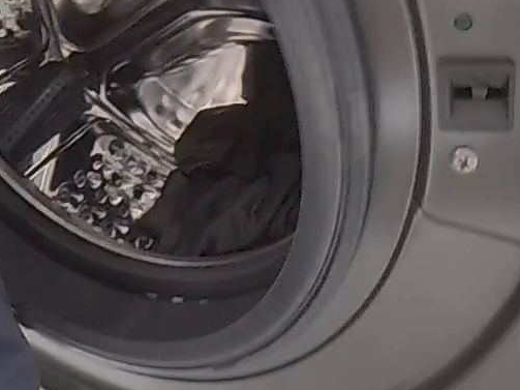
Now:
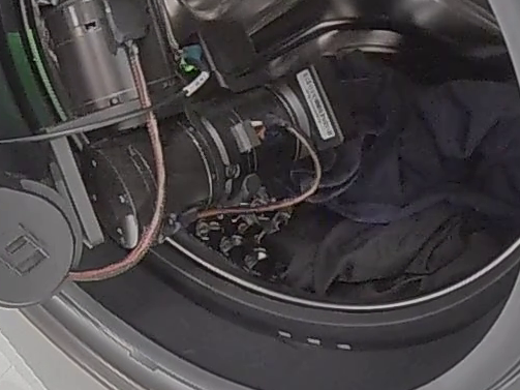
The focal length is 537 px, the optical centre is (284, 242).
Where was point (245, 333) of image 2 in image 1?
[113, 293]
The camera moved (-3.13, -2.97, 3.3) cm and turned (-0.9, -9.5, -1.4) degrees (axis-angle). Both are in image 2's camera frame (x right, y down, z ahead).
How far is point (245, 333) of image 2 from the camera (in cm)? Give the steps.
Same point in image 1: (113, 293)
Lens distortion: small
Without the rotation = (113, 293) rotated by (0.9, 9.5, 1.4) degrees = (206, 280)
Shift in y = 280 - 333 = -53 px
Pixels from centre = 280 - 242 = 38 px
Depth = (focal length × move down - pixels from centre × move ahead) / shift = (537 × (-2.97) - 38 × 3.3) / (-53) = (-1594.89 - 125.4) / (-53) = -1720.29 / (-53) = 32.5 cm
